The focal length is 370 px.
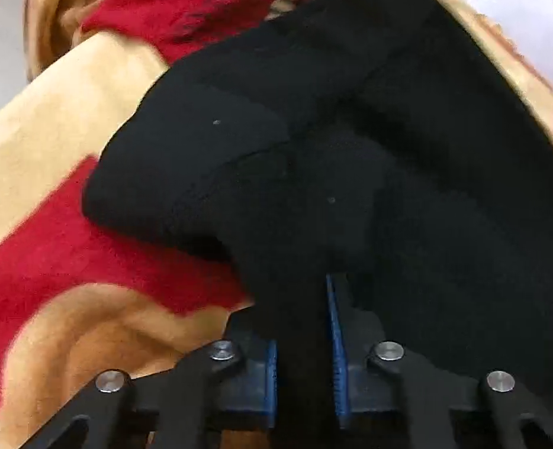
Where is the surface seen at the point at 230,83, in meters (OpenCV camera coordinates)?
(-0.023, -0.068, 0.166)

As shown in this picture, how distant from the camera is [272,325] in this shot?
105mm

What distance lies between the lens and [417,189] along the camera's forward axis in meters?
0.182

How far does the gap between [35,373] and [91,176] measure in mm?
78

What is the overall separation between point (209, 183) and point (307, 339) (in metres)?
0.061

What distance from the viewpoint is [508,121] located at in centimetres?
18.4

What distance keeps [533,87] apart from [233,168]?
0.392 metres

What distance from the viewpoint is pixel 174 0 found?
18.8cm

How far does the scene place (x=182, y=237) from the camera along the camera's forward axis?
12.2 cm

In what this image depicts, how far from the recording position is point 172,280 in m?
0.132

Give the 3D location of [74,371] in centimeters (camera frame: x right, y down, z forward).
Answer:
(-7.1, 5.3, 10.7)

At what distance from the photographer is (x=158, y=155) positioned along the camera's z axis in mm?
128

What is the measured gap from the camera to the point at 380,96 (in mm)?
187

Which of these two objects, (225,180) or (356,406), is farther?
(225,180)

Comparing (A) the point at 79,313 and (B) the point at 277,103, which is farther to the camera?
(B) the point at 277,103

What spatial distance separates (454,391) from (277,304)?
58 mm

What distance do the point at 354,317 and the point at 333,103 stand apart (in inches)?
4.94

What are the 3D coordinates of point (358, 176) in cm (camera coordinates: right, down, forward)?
(3.9, -2.2, 16.8)

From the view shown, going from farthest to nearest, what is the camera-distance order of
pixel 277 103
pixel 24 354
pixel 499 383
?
pixel 277 103 → pixel 24 354 → pixel 499 383

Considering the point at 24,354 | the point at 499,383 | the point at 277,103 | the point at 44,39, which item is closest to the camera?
the point at 499,383

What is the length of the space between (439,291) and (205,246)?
0.111 m

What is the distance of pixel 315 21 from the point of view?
0.186m
